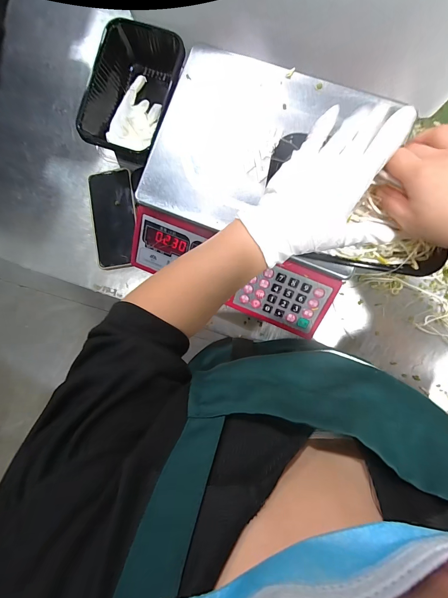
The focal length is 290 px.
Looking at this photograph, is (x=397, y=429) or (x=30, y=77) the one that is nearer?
(x=397, y=429)

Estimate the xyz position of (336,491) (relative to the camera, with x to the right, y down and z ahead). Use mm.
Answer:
(71, 121, 181)

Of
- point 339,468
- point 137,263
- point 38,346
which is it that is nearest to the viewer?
point 339,468

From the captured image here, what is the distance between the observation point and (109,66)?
442 mm

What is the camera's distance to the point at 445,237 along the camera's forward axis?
0.737 feet

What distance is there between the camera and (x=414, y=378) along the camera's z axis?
1.418ft

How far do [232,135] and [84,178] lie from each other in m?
0.28

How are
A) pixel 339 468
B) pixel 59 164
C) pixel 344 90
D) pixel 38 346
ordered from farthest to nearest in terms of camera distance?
pixel 38 346 → pixel 59 164 → pixel 344 90 → pixel 339 468

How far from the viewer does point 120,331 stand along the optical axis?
0.859 ft

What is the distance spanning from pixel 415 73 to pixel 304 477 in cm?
48.8

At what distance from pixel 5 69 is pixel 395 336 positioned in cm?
80.6

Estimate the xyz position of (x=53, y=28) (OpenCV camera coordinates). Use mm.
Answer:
(-296, -470, 499)

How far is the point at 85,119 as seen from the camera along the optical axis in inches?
16.85

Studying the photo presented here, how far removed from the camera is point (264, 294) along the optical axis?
407mm

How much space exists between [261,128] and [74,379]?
35.0 cm

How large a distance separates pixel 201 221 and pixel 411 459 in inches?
12.17

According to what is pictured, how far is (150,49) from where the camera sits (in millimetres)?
442

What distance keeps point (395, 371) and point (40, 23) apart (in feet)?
2.73

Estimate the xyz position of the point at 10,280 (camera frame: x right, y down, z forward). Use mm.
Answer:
(-891, -76, 1193)

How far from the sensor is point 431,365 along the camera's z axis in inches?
17.02

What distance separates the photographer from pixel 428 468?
7.35 inches

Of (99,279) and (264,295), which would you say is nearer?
(264,295)

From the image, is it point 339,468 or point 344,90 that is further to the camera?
point 344,90
